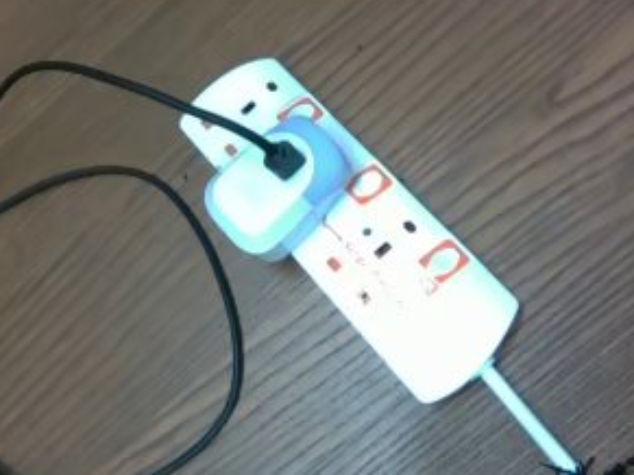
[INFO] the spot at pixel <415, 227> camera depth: 358 millimeters
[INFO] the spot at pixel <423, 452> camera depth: 355 millimeters
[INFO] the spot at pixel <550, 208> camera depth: 369 millimeters
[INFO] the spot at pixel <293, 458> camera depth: 367 millimeters
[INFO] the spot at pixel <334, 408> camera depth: 369 millimeters
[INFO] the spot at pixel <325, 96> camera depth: 408 millimeters
